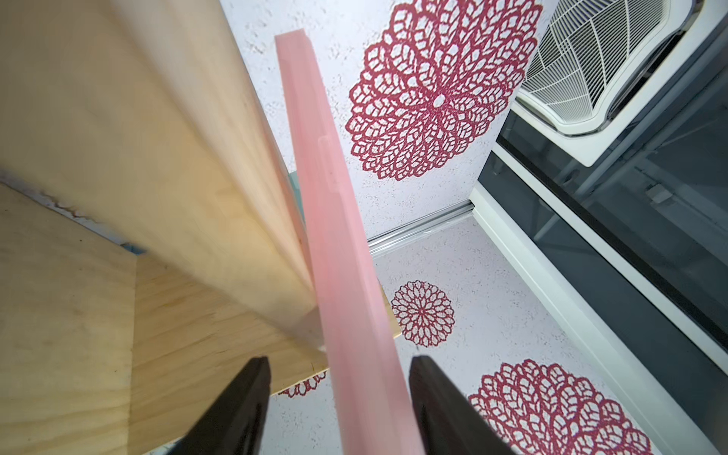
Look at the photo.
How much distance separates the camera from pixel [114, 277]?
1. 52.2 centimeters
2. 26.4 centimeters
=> 2.
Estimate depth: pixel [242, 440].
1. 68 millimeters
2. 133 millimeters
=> 1.
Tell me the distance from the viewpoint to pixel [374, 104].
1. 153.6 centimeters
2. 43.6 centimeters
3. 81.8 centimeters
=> 2.
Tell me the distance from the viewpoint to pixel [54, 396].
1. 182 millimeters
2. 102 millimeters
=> 1.
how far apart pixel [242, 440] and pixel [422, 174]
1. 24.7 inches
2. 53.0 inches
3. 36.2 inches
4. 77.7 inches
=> 1.
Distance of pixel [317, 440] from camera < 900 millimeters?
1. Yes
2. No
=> 1.
